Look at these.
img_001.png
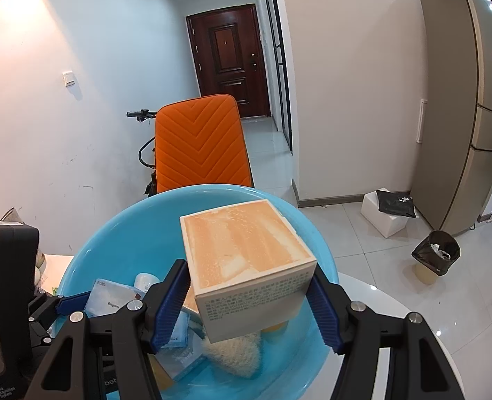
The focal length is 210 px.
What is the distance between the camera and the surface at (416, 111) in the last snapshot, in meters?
Close to 1.04 m.

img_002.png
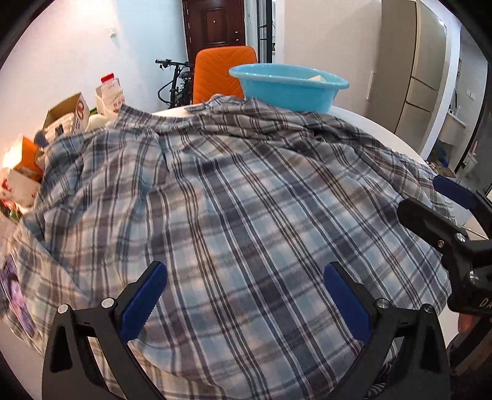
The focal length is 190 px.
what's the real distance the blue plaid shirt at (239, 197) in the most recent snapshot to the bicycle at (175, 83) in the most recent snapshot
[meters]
Straight line: 1.62 m.

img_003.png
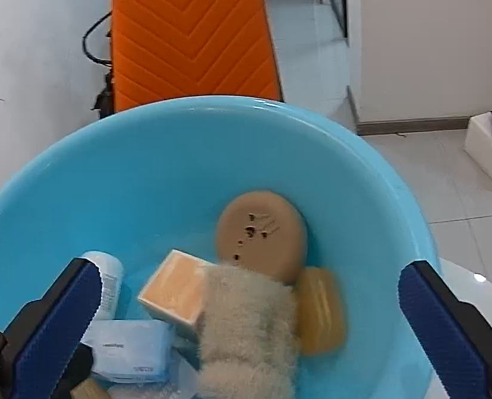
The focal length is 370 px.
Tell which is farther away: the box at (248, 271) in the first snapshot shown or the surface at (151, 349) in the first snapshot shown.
the box at (248, 271) in the first snapshot shown

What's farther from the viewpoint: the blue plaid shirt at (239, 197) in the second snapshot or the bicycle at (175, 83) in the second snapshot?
The bicycle, I'd say.

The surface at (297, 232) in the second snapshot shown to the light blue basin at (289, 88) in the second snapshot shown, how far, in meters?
About 0.28 m.

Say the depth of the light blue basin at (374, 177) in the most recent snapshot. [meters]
The depth is 0.20 m.

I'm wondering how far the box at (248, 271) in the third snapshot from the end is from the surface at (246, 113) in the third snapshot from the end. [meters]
Close to 4.01 m.

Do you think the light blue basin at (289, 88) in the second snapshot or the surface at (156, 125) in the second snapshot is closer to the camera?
It's the light blue basin at (289, 88) in the second snapshot.

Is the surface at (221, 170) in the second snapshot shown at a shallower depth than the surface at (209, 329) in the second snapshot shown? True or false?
False

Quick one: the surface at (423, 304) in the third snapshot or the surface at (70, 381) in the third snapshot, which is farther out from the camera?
The surface at (70, 381) in the third snapshot, it's more distant.

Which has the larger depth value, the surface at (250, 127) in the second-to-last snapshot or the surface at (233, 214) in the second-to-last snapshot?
I think the surface at (250, 127) in the second-to-last snapshot.

